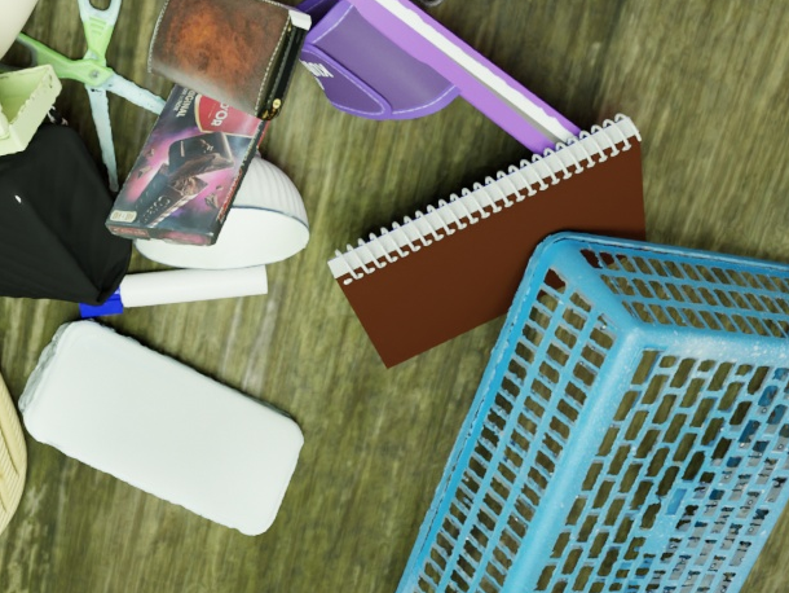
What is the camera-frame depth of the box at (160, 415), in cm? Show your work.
Opposite edges: (35, 366), (288, 488)
Real span across the line of sight ≈ 20.3 cm
Span in pixels = √((288 - 35)² + (488 - 366)²) = 281 px
Focal length ≈ 1190 px
Distance from the camera = focal length · real span / span in pixels = 1190 · 20.3 / 281 = 86.0 cm
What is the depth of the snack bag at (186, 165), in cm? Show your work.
Opposite edges: (209, 97), (142, 239)
Real span across the line of sight ≈ 9.9 cm
Span in pixels = √((209 - 142)² + (239 - 97)²) = 157 px
Distance from the camera = focal length · real span / span in pixels = 1190 · 9.9 / 157 = 75.0 cm
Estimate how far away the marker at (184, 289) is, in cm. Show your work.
Opposite edges: (79, 304), (267, 278)
Real span across the line of sight ≈ 13.6 cm
Span in pixels = √((267 - 79)² + (304 - 278)²) = 190 px
Distance from the camera = focal length · real span / span in pixels = 1190 · 13.6 / 190 = 85.2 cm
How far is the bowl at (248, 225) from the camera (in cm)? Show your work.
Opposite edges: (149, 260), (281, 168)
Real span across the line of sight ≈ 10.8 cm
Span in pixels = √((281 - 149)² + (260 - 168)²) = 161 px
Distance from the camera = focal length · real span / span in pixels = 1190 · 10.8 / 161 = 79.8 cm
